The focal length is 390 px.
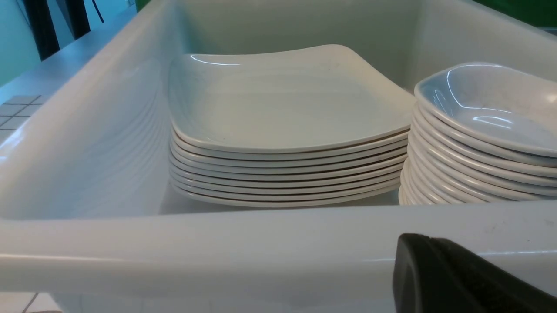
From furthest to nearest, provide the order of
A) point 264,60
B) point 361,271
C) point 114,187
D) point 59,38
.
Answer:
1. point 59,38
2. point 264,60
3. point 114,187
4. point 361,271

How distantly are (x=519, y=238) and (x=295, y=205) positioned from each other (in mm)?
209

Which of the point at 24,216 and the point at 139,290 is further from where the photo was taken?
the point at 24,216

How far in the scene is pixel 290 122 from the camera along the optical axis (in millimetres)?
377

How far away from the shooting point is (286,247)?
134 mm

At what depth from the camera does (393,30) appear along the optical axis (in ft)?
1.776

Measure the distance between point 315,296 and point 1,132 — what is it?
1.662ft

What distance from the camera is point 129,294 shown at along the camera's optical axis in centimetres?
13.7

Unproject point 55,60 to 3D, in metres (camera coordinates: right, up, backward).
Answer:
(-0.401, 0.180, -0.703)

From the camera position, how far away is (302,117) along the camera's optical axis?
386 millimetres

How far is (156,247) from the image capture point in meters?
0.137

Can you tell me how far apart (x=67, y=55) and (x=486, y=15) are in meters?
0.684

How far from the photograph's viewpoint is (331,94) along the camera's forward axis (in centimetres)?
42.9

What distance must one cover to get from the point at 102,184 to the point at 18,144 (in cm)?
5.9

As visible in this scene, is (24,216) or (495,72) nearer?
(24,216)

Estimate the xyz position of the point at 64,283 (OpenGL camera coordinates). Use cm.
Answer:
(-7.4, -4.2, -13.6)

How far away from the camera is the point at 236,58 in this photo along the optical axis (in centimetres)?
49.7

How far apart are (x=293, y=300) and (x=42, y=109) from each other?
0.186 meters

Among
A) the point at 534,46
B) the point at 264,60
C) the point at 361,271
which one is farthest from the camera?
the point at 264,60

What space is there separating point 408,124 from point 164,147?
0.711 ft

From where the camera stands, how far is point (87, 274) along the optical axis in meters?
0.134

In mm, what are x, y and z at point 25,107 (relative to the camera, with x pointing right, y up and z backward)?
(-350, 74, -541)

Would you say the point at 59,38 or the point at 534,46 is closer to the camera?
the point at 534,46
